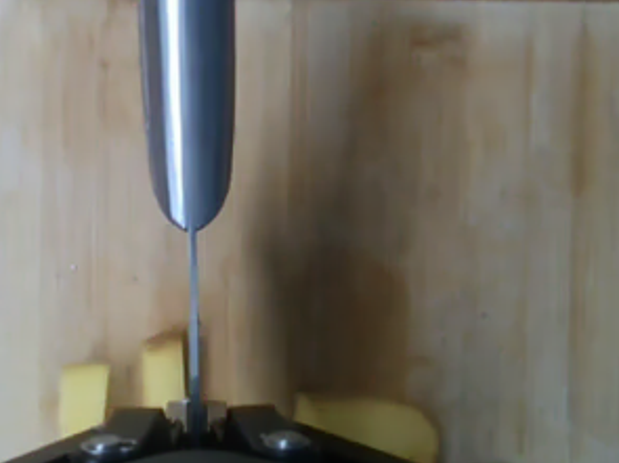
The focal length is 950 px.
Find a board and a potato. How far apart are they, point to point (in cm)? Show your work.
Board: at (439, 250), depth ≈ 31.5 cm
Potato: at (378, 424), depth ≈ 30.4 cm
Gap across the image ≈ 5.9 cm
Depth gap = 31.5 - 30.4 = 1.1 cm
Total distance = sqrt(gap across the image^2 + depth gap^2) = sqrt(5.9^2 + 1.1^2) = 6.0 cm
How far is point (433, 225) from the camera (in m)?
0.315
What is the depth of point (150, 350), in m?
0.302
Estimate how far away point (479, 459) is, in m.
0.320
